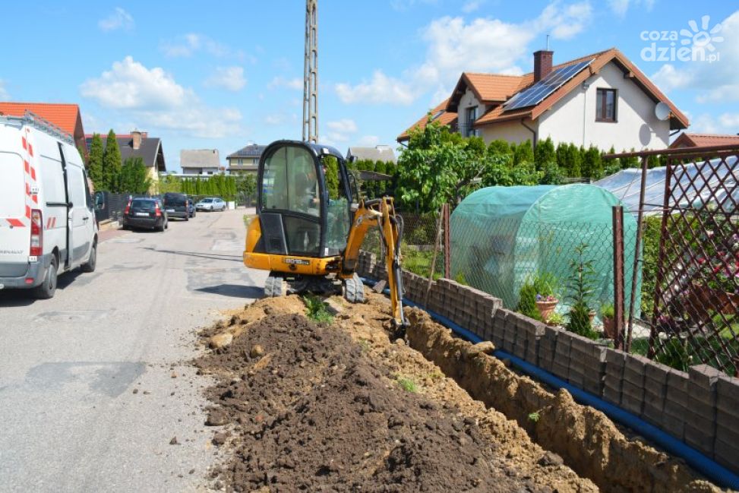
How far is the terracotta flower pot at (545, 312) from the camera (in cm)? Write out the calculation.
Endpoints: (547, 300), (547, 323)
Real span: about 28.4 cm
Apparent span = 323 - 300 = 23 px
Focal length: about 660 px
Depth = focal length * real span / apparent span = 660 * 28.4 / 23 = 815.0 cm
